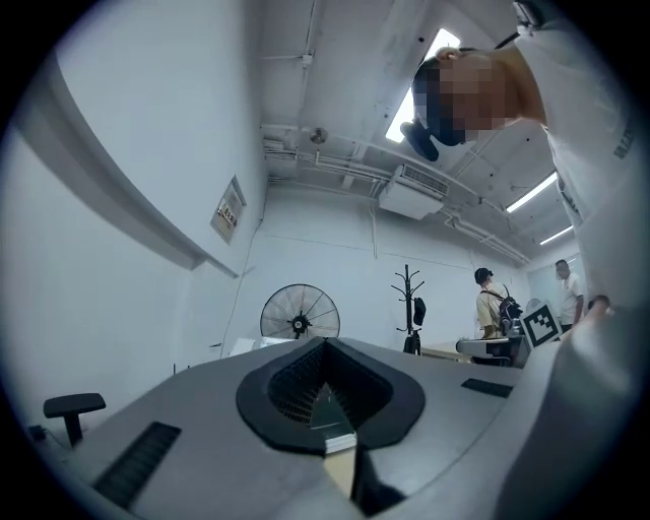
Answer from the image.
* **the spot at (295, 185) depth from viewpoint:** 2.41 meters.
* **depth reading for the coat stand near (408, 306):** 1.49 meters.
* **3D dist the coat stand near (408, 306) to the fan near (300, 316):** 1.14 meters.
